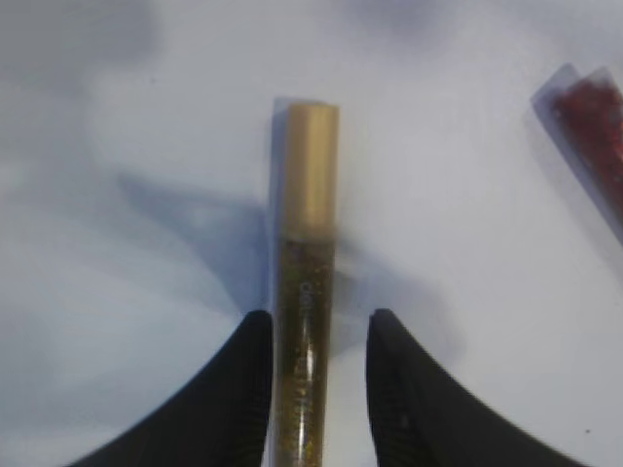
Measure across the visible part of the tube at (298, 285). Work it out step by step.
Actual size ~ 1.4 cm
Edge pixels: (278, 284), (332, 287)
Size in pixels = sqrt((332 - 278)**2 + (287 - 284)**2) = 54 px
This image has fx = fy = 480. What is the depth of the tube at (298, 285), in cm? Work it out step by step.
Distance = focal length * actual size / size in pixels = 480 * 1.4 / 54 = 12.4 cm
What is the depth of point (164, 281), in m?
0.124
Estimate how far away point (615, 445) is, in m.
0.153
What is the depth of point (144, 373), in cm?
13.1
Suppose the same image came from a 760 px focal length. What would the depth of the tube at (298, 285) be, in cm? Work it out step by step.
Distance = focal length * actual size / size in pixels = 760 * 1.4 / 54 = 19.7 cm
